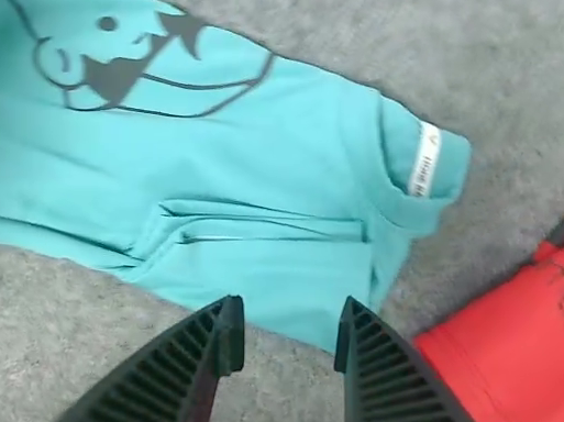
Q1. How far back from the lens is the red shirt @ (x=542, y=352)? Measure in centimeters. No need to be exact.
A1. ~28 cm.

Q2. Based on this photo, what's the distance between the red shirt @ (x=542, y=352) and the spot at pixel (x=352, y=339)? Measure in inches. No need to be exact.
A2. ~9 in.

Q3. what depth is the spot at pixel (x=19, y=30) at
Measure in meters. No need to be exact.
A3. ~0.26 m.

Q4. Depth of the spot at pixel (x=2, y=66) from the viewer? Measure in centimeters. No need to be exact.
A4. ~25 cm.

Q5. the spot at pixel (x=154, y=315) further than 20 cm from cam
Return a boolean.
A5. True

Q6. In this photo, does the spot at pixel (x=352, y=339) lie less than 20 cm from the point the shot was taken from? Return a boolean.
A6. True

